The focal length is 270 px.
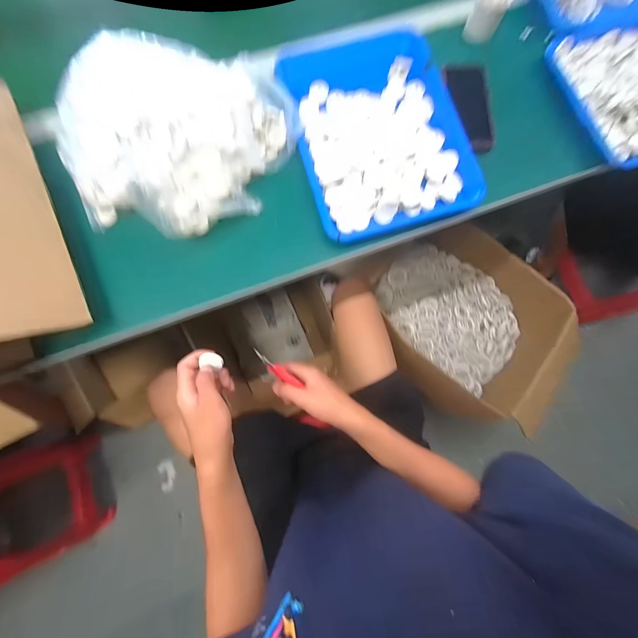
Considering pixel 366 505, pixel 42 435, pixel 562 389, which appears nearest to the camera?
pixel 366 505

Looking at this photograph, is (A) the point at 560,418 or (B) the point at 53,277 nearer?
(B) the point at 53,277

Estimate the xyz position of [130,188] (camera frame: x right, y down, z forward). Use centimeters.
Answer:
(-26.3, -18.1, 38.1)

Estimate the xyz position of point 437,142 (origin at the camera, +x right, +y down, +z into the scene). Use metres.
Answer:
(0.189, -0.283, 0.437)

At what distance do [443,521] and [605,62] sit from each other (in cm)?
75.6

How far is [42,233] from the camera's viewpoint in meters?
0.446

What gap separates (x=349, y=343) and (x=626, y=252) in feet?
3.095

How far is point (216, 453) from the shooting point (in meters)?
0.336

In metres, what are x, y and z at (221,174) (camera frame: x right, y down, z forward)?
(-0.145, -0.214, 0.405)

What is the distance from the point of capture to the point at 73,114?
0.333 metres

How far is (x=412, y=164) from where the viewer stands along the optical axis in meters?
0.424

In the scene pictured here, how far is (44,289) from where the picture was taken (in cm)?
43.1

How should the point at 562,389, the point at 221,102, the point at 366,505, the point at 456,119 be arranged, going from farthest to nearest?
the point at 562,389 > the point at 456,119 > the point at 221,102 > the point at 366,505

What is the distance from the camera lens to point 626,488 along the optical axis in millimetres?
1000

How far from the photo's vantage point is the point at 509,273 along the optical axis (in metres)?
0.752

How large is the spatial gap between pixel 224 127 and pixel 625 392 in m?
1.508

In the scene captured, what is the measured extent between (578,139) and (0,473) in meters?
1.437

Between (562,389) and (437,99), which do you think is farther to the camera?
(562,389)

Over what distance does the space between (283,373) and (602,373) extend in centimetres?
132.2

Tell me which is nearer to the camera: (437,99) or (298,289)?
(437,99)

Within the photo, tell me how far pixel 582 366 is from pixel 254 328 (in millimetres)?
1337

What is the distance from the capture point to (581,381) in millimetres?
1124

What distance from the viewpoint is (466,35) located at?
0.476m
